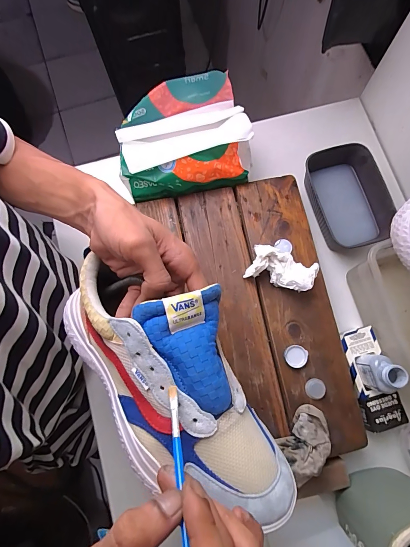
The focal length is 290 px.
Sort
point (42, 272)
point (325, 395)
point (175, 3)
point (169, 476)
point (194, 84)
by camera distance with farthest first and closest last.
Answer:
point (175, 3) → point (194, 84) → point (325, 395) → point (42, 272) → point (169, 476)

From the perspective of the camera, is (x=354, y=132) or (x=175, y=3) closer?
(x=354, y=132)

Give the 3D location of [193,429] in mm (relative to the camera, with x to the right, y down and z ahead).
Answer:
(-9, 122, 225)

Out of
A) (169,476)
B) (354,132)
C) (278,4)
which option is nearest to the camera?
(169,476)

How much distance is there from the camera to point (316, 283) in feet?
1.439

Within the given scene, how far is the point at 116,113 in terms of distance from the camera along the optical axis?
171.3 centimetres

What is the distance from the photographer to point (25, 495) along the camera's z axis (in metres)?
0.922

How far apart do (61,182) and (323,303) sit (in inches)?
14.56

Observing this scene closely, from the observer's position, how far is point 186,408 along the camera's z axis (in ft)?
0.744

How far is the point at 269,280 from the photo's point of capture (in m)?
0.433

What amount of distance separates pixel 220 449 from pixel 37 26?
239.3cm

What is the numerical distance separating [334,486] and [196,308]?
0.335 metres

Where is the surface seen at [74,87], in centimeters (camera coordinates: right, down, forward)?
(-73.9, -105.1, 175.3)

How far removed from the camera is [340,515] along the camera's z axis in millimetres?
362

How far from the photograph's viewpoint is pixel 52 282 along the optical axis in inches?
14.21

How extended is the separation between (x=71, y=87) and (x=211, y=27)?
931 millimetres

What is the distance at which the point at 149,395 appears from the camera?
0.775 ft

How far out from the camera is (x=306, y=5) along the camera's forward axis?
803mm

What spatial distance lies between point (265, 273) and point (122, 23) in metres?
1.113

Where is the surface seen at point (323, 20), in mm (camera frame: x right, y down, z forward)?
(323, -687, 825)

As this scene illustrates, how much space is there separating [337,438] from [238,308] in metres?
0.220

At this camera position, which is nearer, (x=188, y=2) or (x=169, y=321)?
(x=169, y=321)

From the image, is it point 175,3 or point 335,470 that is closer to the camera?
point 335,470
